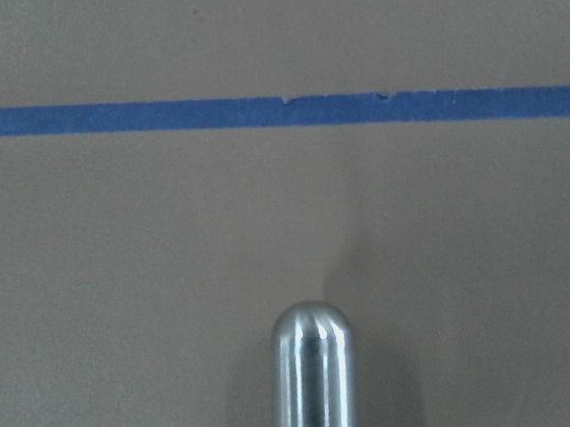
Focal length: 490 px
**Along the viewing direction, how far away is the spot at x=229, y=70? Tell me briefly.**
Roughly 16.3 cm from the viewpoint.

**depth of the spot at x=447, y=10
Tell me briefly.**
Its depth is about 15.7 cm.

**Please tell me the depth of the spot at x=114, y=173 as seen from the camera. Tell me briefly.**
Maybe 16.7 cm.

**Please report the distance between the lens and the spot at x=385, y=300. Tell me briefly.**
16.1 cm, roughly.

**Measure the spot at x=229, y=70 to the spot at x=200, y=335, straight line. Tell me briefly.**
About 9.0 cm, straight-line.

**What's the spatial distance between the spot at x=337, y=300 and the spot at x=302, y=47? Tell me briefly.**
approx 8.4 cm

**How far does the spot at x=337, y=300 lie from the point of view of this shot? Tell me briefly.**
16.3 cm or so.

**What depth does the camera see the spot at x=302, y=47 at? Tell me briefly.**
The depth is 16.1 cm.

